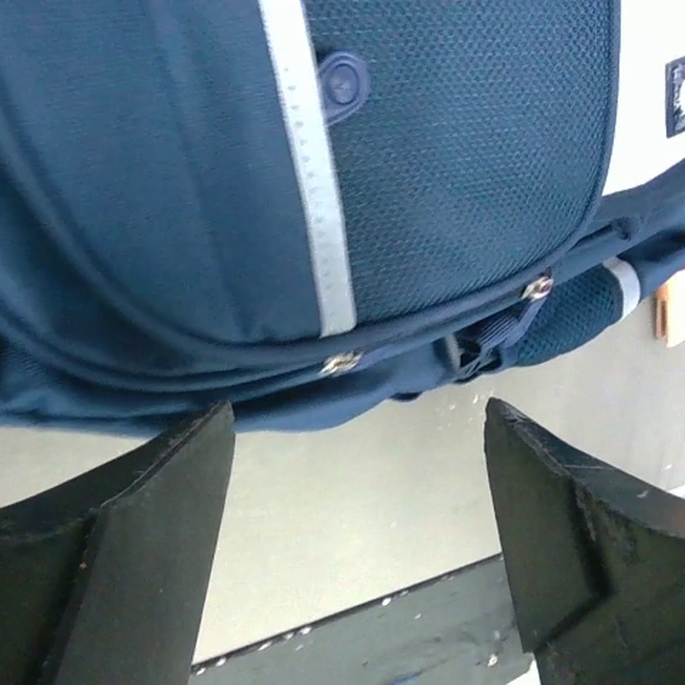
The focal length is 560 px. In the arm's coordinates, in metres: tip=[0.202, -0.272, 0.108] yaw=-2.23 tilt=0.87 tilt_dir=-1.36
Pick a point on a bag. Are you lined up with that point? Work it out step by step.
Bag: at (318, 210)
Going straight down, the gripper lands at: (301, 388)
Gap right in the picture ≈ -0.012 m (measured in the arm's xy plane; from this camera angle, the point appears right of the landing spot)
Gap up in the picture ≈ 0.054 m
Picture right, in the arm's axes = (cos(yaw), sin(yaw)) = (cos(-2.23), sin(-2.23)) = (-0.612, -0.790)
Picture up, in the arm's axes = (-sin(yaw), cos(yaw)) = (0.790, -0.612)
Move = gap right * picture right + gap up * picture up = -0.012 * (-0.612, -0.790) + 0.054 * (0.790, -0.612) = (0.050, -0.024) m
New position = tip + move = (0.202, -0.272) + (0.050, -0.024) = (0.252, -0.296) m
Distance to move = sqrt(0.050^2 + (-0.024)^2) = 0.055 m
Lined up (within 0.02 m)? 0.055 >= 0.02, so no
